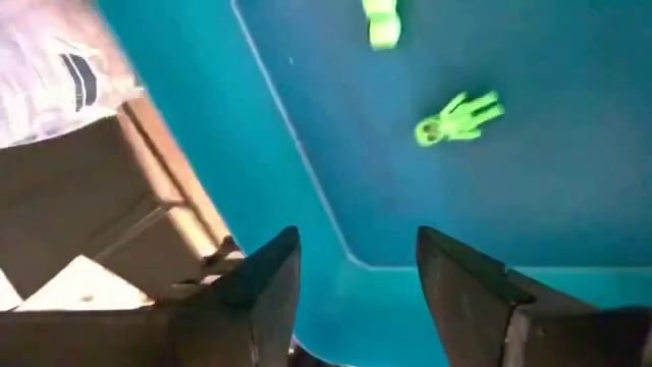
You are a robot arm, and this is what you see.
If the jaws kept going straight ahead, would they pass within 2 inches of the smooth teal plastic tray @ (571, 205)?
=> No.
